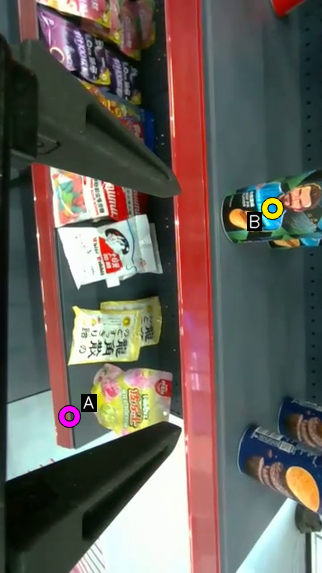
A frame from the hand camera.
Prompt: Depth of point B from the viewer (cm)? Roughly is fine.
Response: 30 cm.

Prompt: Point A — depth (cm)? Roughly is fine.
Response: 69 cm.

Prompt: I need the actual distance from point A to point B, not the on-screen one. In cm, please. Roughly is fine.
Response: 64 cm.

